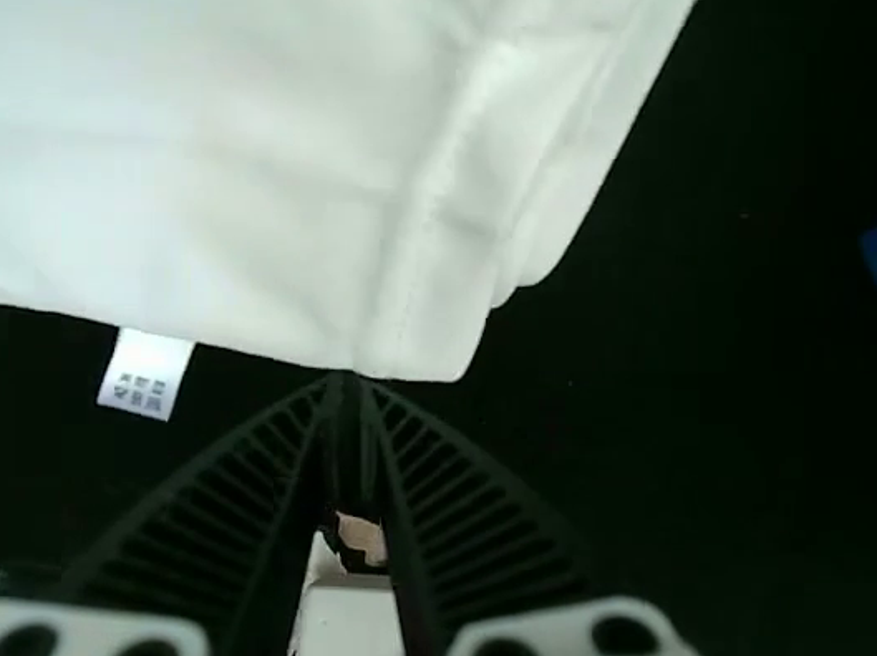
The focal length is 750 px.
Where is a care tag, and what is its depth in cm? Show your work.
Pixel: (140, 388)
Edges: (110, 361), (179, 385)
Size in pixels = √((179 - 110)² + (385 - 361)²) = 73 px
Actual size ≈ 2.0 cm
Depth = focal length × actual size / size in pixels = 750 × 2.0 / 73 = 20.5 cm
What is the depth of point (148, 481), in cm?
24.6
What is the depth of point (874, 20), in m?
0.14
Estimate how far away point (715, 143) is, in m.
0.15
